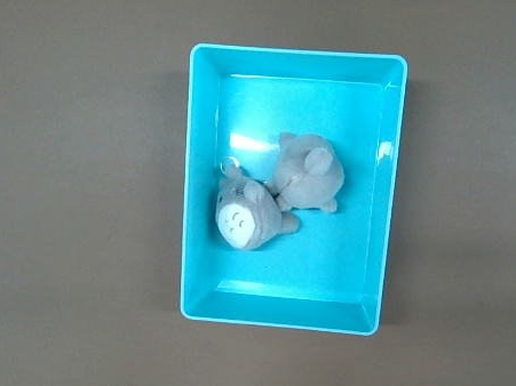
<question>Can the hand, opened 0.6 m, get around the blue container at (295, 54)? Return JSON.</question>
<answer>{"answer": true}</answer>
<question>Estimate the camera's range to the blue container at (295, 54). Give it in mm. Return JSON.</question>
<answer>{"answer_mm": 484}</answer>
